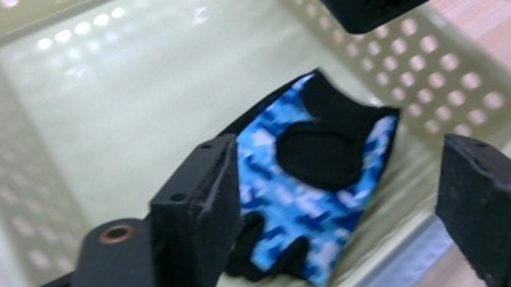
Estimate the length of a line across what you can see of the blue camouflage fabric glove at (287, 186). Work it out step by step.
Real span: about 11.6 cm
Edge pixels: (244, 276), (334, 89)
Apparent span = sqrt((334 - 244)^2 + (276 - 89)^2) = 208 px
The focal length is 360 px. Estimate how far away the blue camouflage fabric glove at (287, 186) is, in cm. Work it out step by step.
Depth = focal length * real span / apparent span = 360 * 11.6 / 208 = 20.1 cm
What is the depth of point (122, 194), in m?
0.207
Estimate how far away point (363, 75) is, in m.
0.256
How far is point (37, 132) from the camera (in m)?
0.218
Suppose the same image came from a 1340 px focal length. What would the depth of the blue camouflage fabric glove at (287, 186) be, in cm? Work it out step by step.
Depth = focal length * real span / apparent span = 1340 * 11.6 / 208 = 74.7 cm
